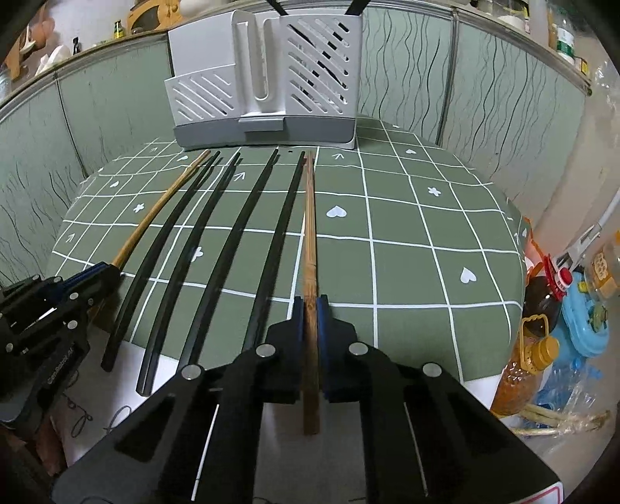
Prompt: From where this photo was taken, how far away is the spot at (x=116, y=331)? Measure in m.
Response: 0.112 metres

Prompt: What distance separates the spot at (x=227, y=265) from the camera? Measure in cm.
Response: 14.7 centimetres

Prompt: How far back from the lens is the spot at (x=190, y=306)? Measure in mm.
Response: 127 millimetres

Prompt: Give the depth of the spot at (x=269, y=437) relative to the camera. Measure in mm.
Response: 82 millimetres

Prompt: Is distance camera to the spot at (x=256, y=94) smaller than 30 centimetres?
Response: yes

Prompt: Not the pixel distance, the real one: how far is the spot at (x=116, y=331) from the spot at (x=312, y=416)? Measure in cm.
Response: 13.1 centimetres

